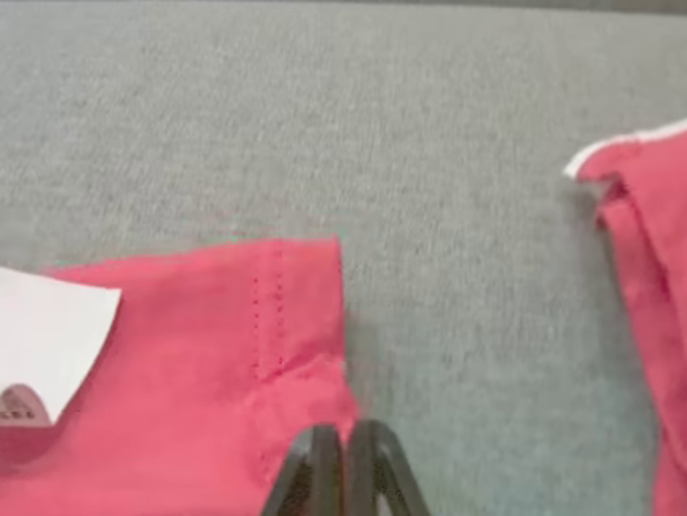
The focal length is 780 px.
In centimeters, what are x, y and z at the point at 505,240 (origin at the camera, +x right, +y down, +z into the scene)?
(3.8, -0.4, 18.9)

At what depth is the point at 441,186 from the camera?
0.669 feet

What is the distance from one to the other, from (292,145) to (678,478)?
0.428 ft

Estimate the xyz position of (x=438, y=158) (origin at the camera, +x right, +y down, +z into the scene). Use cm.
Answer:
(2.5, -2.5, 21.3)

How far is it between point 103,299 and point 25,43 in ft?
0.532

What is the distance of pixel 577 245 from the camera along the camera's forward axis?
7.37 inches

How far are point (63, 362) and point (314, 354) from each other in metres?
0.044

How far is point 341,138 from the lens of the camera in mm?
221

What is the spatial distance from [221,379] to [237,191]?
0.254 feet

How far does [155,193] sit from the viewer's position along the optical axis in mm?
204

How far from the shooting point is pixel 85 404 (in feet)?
0.421

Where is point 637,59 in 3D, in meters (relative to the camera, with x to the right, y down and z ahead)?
(0.094, -0.062, 0.261)

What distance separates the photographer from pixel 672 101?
0.237 metres

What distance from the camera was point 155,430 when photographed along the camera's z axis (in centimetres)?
12.5

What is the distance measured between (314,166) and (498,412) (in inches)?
3.46

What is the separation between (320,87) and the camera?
243mm

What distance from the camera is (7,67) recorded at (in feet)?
0.847
